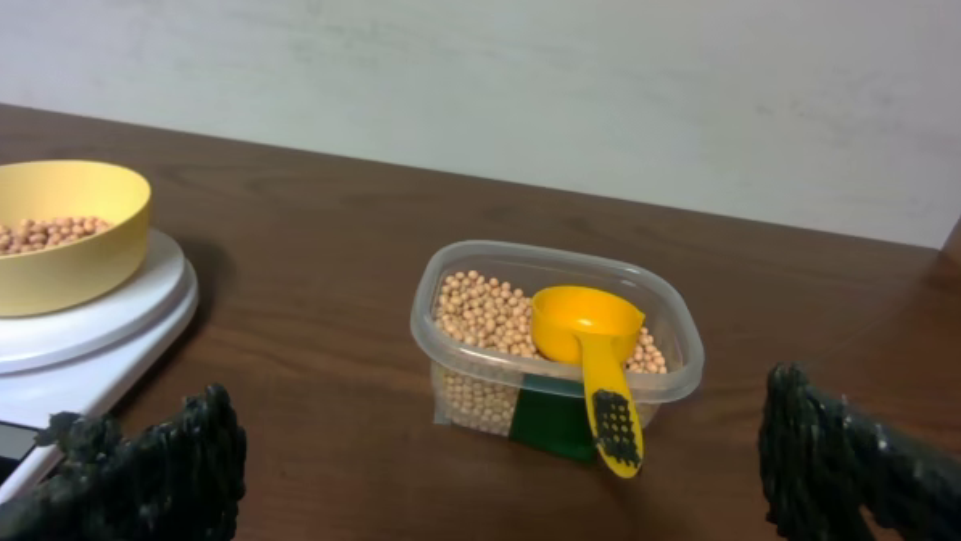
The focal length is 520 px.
How far does the TCP still need to travel forward to reach the level of the bowl at pixel 37,282? Answer in a sentence.
Answer:
Projected onto the approach axis, the distance from the fingertips to the bowl at pixel 37,282 comes to 0.154 meters.
How far left or right of the fingertips is the bowl at pixel 37,282? Answer in a sentence.
Answer:
The left-right offset of the bowl at pixel 37,282 with respect to the end effector is 0.226 meters left.
What's the horizontal offset of the yellow plastic scoop from the tool tip in this view? Answer in a sentence.
Answer:
The TCP must translate sideways to align with the yellow plastic scoop, by 0.045 meters right.
